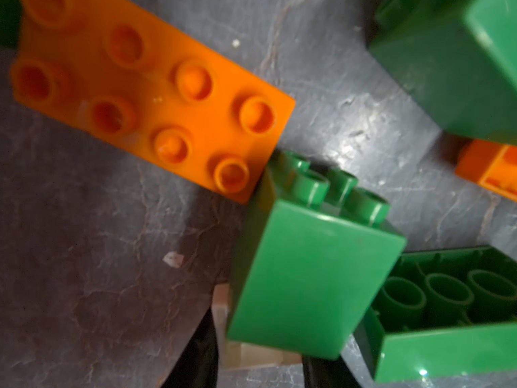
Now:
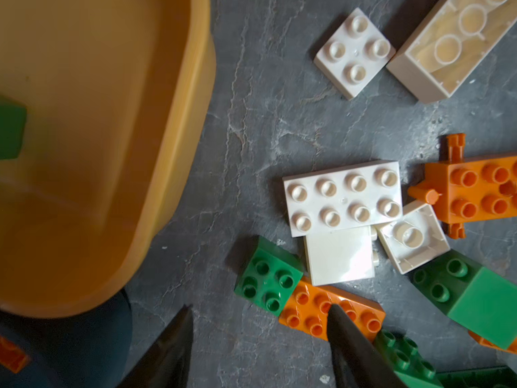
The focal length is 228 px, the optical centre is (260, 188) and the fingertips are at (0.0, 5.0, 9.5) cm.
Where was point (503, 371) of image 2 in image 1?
[484, 253]
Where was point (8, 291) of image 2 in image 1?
out of view
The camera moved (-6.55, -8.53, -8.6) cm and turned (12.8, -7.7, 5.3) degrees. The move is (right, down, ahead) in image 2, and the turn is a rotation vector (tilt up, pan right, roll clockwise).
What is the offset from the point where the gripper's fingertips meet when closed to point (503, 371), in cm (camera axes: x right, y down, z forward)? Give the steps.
In image 1: (484, 253)
Lens distortion: small
Without the rotation = (484, 253) rotated by (-12.8, 7.7, -5.3) degrees = (591, 301)
Parallax in x = 591 - 503 = 88 px
Pixels from centre = 591 - 260 = 331 px
Depth = (focal length × move right - pixels from centre × move ahead) / parallax = (228 × (-6.55) - 331 × (-8.6)) / 88 = (-1493.4 - (-2846.6)) / 88 = 1353.2 / 88 = 15.4 cm
Right of the camera ≈ 16.5 cm
Down from the camera ≈ 11.6 cm
From the fingertips = (right, down, depth) - fingertips = (16.5, 11.6, 15.4) - (0.0, 5.0, 9.5) = (16.5, 6.6, 5.9) cm
Between the fingers? no
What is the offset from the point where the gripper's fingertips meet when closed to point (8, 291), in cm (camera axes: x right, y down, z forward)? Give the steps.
In image 1: out of view, so can't triangulate
Estimated depth ≈ 9.5 cm
Right of the camera ≈ -10.6 cm
Down from the camera ≈ 4.0 cm
From the fingertips = (right, down, depth) - fingertips = (-10.6, 4.0, 9.5) - (0.0, 5.0, 9.5) = (-10.6, -1.0, 0.0) cm
Between the fingers? no
